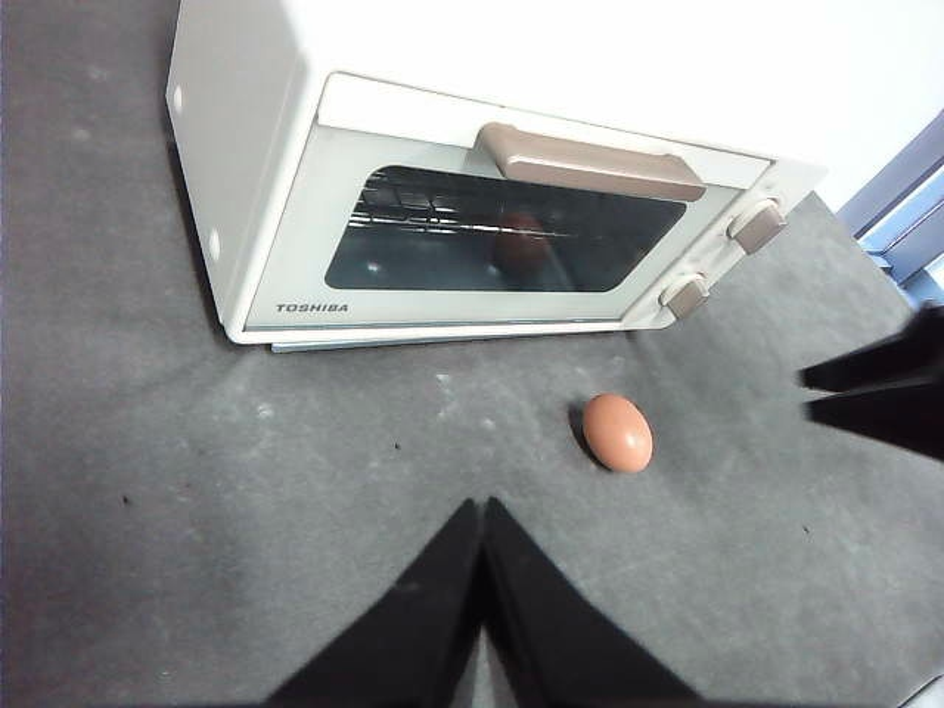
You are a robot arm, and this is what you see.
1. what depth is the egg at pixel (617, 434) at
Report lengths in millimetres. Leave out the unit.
462
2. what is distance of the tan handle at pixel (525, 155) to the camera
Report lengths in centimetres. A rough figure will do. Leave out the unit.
29
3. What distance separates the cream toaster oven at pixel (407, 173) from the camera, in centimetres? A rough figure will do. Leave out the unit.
31
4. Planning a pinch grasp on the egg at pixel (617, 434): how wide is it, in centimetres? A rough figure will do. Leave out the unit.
4
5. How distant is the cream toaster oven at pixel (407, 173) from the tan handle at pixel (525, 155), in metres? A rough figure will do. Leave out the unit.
0.06
